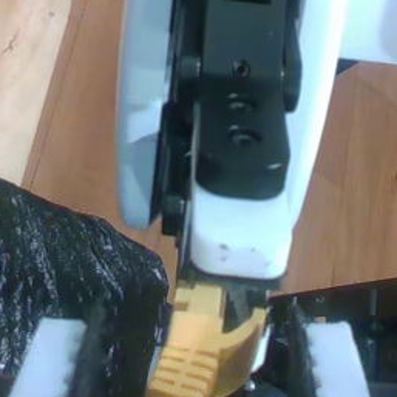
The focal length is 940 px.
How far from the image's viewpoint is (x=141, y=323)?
0.60 meters

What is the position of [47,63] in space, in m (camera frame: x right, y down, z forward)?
(-0.114, -0.101, 0.702)

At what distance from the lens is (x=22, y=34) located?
690 mm

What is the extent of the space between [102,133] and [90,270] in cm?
123.0

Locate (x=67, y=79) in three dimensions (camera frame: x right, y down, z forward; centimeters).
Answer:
(-24.5, -22.2, 174.5)

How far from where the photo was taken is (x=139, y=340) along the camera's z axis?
59.2cm

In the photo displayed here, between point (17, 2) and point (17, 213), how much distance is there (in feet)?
0.71

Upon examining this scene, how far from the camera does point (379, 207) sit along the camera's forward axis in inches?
90.50

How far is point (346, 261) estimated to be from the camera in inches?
85.47

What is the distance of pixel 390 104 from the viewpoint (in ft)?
7.93

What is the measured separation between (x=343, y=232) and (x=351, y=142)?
0.23m

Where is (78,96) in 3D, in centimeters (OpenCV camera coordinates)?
(-22.6, -19.1, 175.6)

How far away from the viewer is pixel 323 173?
216.7 cm

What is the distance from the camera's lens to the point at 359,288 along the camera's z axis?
59.8 centimetres

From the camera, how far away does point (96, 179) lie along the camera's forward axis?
1.76 meters
